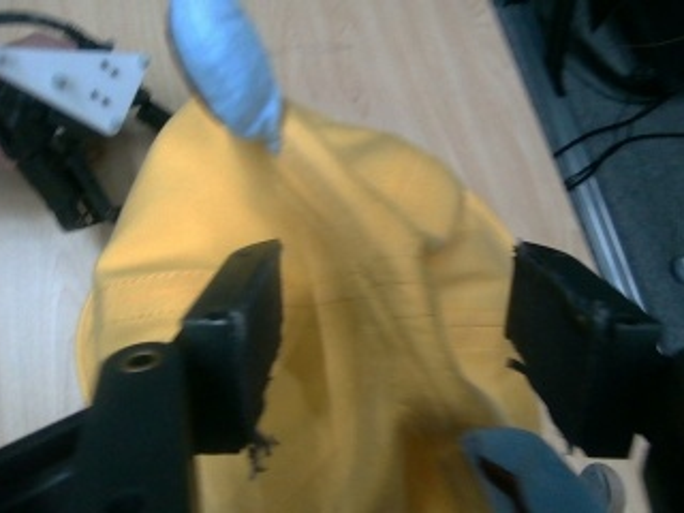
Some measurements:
What's the distance to the point at (646,246) from the camera position in cm? Digits only.
124.2
Tell me how far into the scene the point at (629,127) sits, measured from the camera. Give it in cm. Digits only.
135.3
Please verify whether the lens is less than 250 centimetres from the point at (623,276).
yes
camera to the point at (370,41) distance pls
Give it in cm. Digits only.
48.4
How far away does the point at (569,131) sit from the point where this was shot in cm? Digits only.
129.6
How far away from the viewer does the point at (347,103) sit in cm? Digits only.
45.6
If I'm looking through this camera, how far away is the point at (543,142) in cm? Digits only.
49.8
